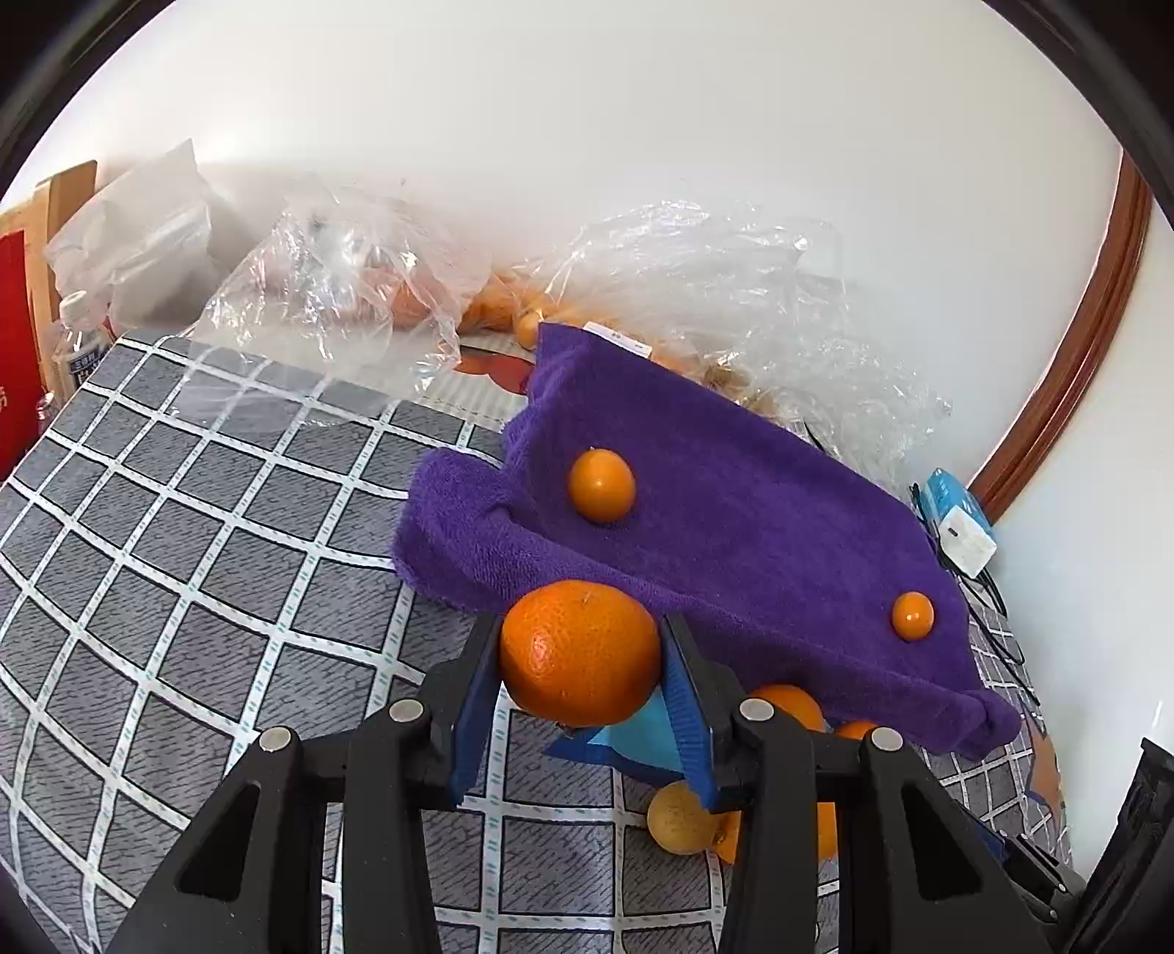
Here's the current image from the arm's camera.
Would the large orange mandarin seen at (580, 647) take up less of the picture if it were relocated to the smaller orange fruit seen at (601, 485)'s position?
yes
Suppose you skip the large orange mandarin seen at (580, 647) except when it is farther from the camera than the smaller orange fruit seen at (601, 485). Do you skip the large orange mandarin seen at (580, 647)?
yes
